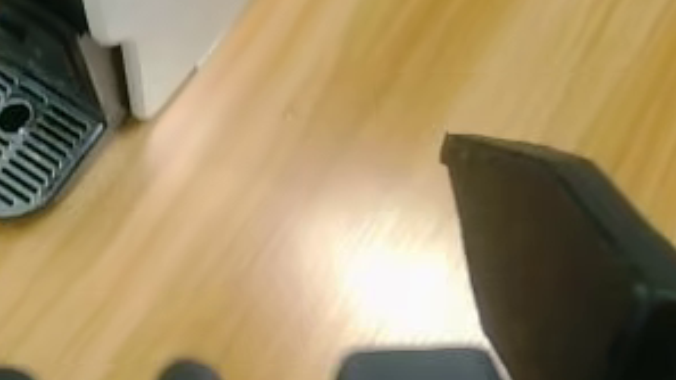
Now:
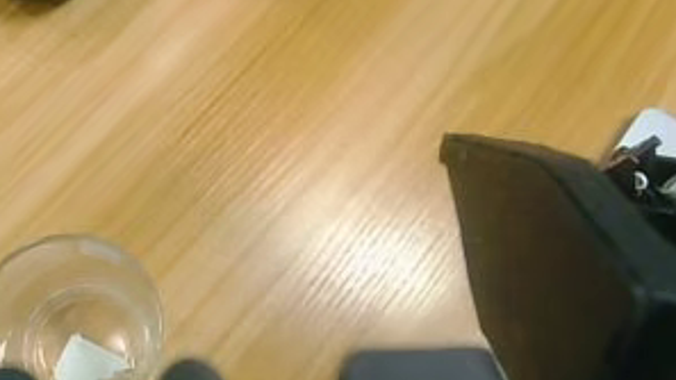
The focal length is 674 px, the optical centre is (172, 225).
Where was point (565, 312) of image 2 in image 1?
on the gripper
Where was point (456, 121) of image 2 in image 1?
hidden
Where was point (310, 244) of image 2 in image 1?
out of view
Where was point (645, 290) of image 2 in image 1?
on the gripper
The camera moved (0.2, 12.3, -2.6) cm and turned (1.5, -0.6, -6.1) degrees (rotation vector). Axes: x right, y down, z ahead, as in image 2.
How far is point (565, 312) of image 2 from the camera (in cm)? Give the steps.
Match in image 1: it moves with the camera, so can't triangulate
Depth ≈ 8.6 cm
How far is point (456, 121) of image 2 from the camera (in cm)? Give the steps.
Match in image 1: hidden, so can't triangulate
Depth ≈ 37.1 cm
